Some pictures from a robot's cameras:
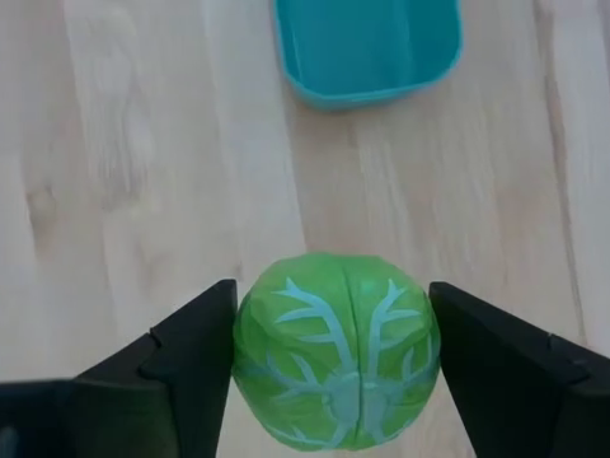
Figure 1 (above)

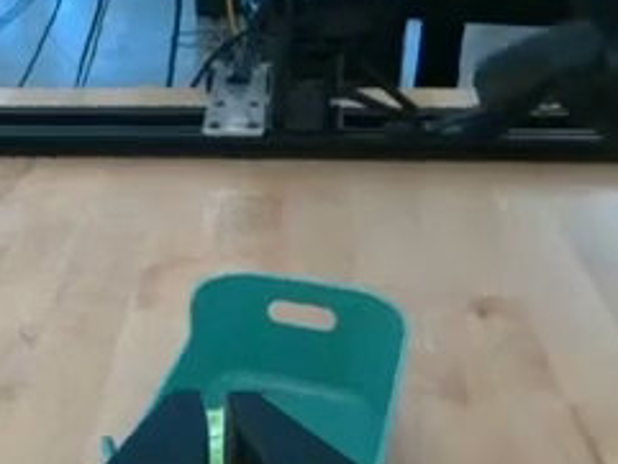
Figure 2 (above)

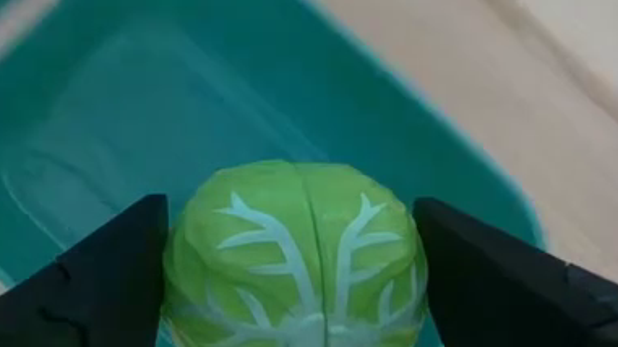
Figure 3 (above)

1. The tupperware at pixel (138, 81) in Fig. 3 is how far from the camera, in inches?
Judging by eye, the tupperware at pixel (138, 81) in Fig. 3 is 6.7 inches from the camera.
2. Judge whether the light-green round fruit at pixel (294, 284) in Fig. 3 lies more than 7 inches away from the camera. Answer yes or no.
No.
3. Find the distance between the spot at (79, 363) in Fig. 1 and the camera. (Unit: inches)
The distance between the lens and the spot at (79, 363) in Fig. 1 is 11.1 inches.
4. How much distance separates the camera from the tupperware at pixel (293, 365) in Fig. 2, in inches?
The tupperware at pixel (293, 365) in Fig. 2 is at a depth of 16.9 inches.
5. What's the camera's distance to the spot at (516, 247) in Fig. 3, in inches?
The picture puts the spot at (516, 247) in Fig. 3 at a depth of 3.4 inches.
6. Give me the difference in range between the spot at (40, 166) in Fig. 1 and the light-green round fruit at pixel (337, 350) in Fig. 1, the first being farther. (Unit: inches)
The distance from the camera to the spot at (40, 166) in Fig. 1 minus the distance to the light-green round fruit at pixel (337, 350) in Fig. 1 comes out to 7.8 inches.
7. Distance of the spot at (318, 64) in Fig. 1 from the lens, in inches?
From the lens, the spot at (318, 64) in Fig. 1 is about 11.2 inches away.
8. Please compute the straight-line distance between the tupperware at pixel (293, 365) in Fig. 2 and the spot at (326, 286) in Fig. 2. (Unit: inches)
The actual distance between the tupperware at pixel (293, 365) in Fig. 2 and the spot at (326, 286) in Fig. 2 is close to 2.0 inches.
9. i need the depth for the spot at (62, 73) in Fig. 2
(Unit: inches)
The distance from the camera to the spot at (62, 73) in Fig. 2 is 129.3 inches.
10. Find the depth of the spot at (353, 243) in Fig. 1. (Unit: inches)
From where the picture was taken, the spot at (353, 243) in Fig. 1 is about 11.4 inches away.
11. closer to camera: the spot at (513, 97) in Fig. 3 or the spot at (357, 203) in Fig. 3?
The nearer to the camera, of the spot at (513, 97) in Fig. 3 and the spot at (357, 203) in Fig. 3, is the spot at (357, 203) in Fig. 3.
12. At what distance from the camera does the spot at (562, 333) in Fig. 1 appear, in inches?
The camera is separated from the spot at (562, 333) in Fig. 1 by 11.6 inches.
